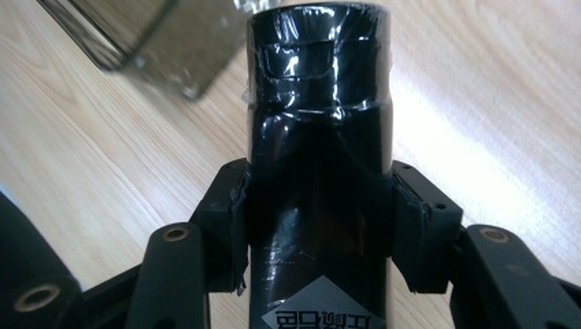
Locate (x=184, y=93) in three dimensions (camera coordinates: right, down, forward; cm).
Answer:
(-7.0, -4.6, 19.6)

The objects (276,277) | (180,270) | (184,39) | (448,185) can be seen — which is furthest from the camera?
(448,185)

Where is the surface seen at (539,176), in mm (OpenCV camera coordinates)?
(143, 7, 170)

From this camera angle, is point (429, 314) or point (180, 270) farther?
point (429, 314)

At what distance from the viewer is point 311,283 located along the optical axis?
0.077 metres

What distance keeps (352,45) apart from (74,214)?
25.7cm

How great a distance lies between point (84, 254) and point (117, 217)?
0.140 ft

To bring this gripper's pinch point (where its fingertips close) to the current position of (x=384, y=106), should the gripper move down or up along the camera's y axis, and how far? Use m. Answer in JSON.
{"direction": "up", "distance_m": 0.021}

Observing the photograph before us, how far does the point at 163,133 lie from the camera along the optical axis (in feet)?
0.718

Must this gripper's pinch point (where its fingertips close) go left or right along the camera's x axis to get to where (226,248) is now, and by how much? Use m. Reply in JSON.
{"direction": "left", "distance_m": 0.024}

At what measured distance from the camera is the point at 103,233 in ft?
0.750

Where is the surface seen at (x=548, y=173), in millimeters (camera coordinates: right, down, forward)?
(148, 5, 169)

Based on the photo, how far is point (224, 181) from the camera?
0.281 feet

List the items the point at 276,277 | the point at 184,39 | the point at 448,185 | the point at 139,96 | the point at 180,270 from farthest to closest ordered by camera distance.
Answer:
the point at 139,96, the point at 448,185, the point at 184,39, the point at 276,277, the point at 180,270

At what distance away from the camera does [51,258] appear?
239mm

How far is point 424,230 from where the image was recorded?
0.232 feet

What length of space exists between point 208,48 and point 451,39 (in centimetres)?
14.7

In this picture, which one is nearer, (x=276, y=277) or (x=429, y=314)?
(x=276, y=277)

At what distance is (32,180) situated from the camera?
0.243 m

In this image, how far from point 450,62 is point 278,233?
6.44 inches

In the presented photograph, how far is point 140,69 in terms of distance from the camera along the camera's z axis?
0.482ft

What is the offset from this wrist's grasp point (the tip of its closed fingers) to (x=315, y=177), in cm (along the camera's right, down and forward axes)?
(-0.2, -0.3, -3.9)

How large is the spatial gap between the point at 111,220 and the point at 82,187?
3.7cm

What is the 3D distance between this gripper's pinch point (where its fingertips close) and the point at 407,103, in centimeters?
10.6

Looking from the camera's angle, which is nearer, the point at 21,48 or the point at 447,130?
the point at 447,130

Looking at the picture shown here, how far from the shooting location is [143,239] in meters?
0.222
